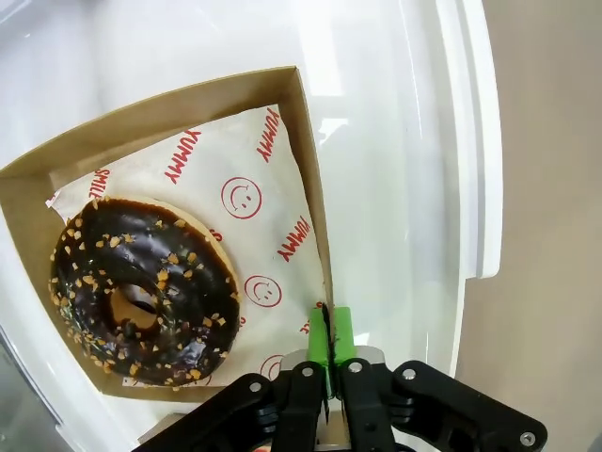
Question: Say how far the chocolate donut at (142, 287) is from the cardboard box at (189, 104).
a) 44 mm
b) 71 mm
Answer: b)

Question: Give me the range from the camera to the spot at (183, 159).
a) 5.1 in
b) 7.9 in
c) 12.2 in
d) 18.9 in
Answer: a)

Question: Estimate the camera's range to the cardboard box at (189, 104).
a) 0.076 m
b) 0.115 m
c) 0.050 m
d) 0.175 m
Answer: b)

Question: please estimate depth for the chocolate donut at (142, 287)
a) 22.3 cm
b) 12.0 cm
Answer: b)

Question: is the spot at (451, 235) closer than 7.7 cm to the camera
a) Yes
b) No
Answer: b)

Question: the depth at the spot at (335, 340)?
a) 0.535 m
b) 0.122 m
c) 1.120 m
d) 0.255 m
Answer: b)

